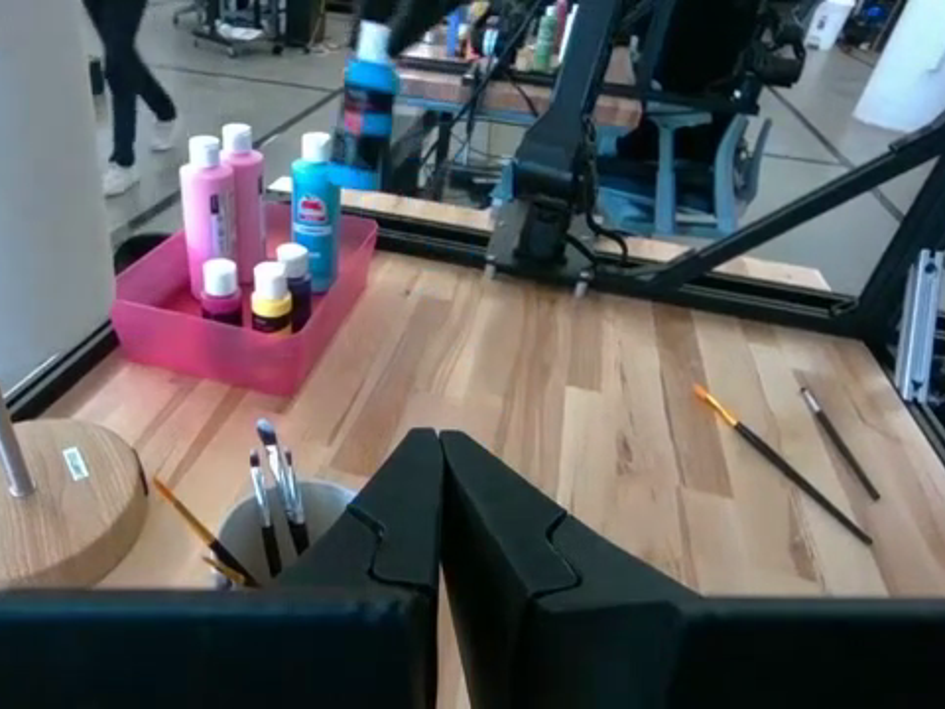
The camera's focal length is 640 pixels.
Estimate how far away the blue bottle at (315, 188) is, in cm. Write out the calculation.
Real size ≈ 15.9 cm
Endpoints: (315, 132), (315, 292)
Apparent size = 292 - 132 = 160 px
Distance = focal length · real size / apparent size = 640 · 15.9 / 160 = 63.6 cm
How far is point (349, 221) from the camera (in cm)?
70.7
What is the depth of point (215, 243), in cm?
62.2
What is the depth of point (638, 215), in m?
2.023
